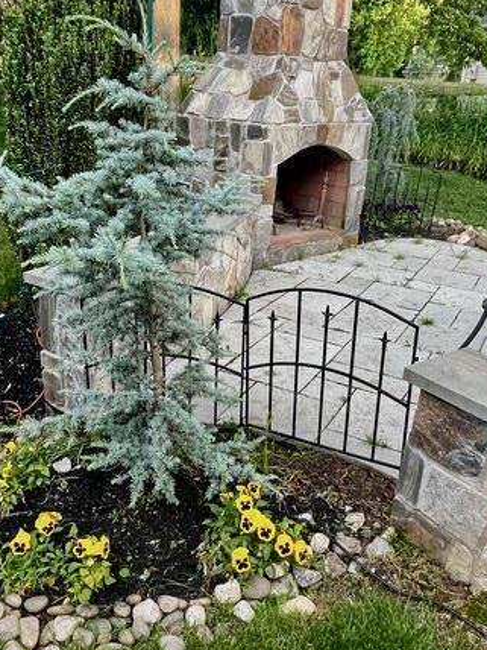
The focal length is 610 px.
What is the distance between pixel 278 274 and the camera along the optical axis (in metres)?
4.98

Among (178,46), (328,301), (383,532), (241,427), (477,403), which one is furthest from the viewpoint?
(178,46)

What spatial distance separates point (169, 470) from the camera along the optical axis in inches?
85.5

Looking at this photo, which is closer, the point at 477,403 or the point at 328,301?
the point at 477,403

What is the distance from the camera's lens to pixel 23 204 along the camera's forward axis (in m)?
1.64

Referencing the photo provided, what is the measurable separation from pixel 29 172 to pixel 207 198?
190 cm

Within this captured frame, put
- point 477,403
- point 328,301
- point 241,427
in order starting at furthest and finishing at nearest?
point 328,301
point 241,427
point 477,403

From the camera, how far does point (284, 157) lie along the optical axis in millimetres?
4951

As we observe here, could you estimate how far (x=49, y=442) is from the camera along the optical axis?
2.37 metres

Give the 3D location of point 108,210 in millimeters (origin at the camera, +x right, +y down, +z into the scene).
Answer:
(-408, -344, 1838)

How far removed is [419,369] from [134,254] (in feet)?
3.53

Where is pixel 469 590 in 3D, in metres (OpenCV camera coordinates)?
(0.75, 0.88, 2.04)

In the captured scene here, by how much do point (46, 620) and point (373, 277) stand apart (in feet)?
12.6

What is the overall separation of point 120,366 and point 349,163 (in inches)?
163

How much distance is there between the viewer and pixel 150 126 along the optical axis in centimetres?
184

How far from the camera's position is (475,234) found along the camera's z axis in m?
6.38

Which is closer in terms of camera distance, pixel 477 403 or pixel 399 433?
pixel 477 403

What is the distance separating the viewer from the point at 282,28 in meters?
4.71

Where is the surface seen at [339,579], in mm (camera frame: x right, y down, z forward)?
(321, 859, 2049)

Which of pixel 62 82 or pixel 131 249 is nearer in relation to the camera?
pixel 131 249

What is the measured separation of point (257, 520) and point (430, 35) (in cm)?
1046

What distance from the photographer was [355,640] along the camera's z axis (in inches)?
70.6

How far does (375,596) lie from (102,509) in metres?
0.98
